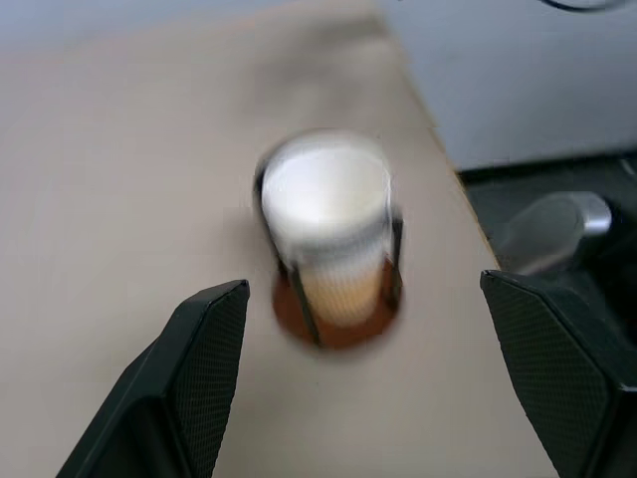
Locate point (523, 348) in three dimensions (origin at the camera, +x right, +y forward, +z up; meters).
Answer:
(0.044, 0.084, -0.023)

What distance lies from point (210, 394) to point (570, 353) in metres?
0.065

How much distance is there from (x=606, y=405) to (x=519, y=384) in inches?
1.19

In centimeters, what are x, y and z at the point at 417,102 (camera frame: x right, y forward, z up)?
(10.7, 42.4, 15.0)

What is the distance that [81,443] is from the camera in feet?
0.181

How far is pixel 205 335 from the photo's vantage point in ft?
0.239

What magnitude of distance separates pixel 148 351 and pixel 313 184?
0.496 feet

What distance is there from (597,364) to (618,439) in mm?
12

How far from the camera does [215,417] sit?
0.075 meters

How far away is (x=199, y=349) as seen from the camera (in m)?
0.070

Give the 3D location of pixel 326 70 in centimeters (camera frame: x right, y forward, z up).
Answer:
(1.0, 47.2, 20.6)

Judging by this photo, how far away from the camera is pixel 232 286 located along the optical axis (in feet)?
0.317

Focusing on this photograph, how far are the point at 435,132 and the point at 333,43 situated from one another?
206 millimetres

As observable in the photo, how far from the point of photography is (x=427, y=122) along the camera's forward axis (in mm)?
404

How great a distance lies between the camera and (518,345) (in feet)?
0.287

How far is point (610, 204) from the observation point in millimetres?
455

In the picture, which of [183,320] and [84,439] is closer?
[84,439]

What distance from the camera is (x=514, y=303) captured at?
88 mm
